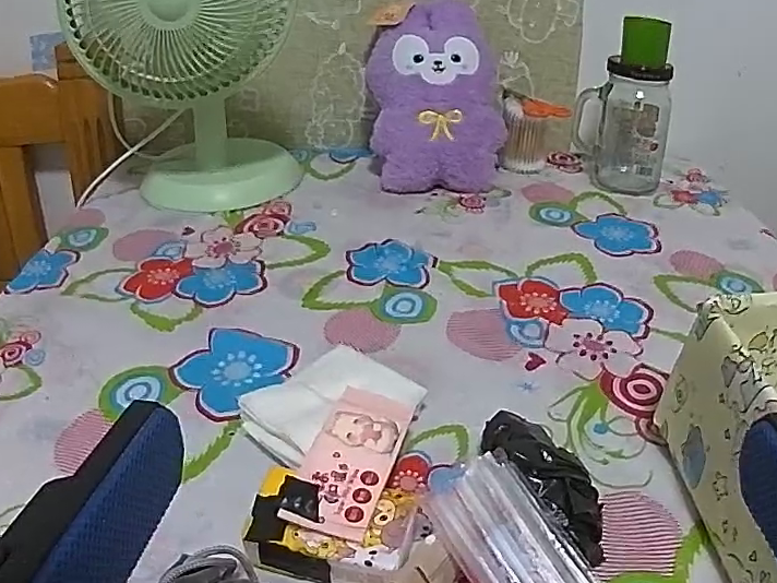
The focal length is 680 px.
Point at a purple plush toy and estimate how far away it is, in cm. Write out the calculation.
Pixel: (429, 70)
Opposite edges: (379, 101), (497, 91)
Span in the image = √((497 - 379)² + (101 - 91)²) = 118 px
Physical span ≈ 12.3 cm
Depth = focal length · physical span / span in the image = 680 · 12.3 / 118 = 70.9 cm
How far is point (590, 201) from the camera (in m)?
0.685
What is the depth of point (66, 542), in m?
0.068
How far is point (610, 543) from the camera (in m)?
0.297
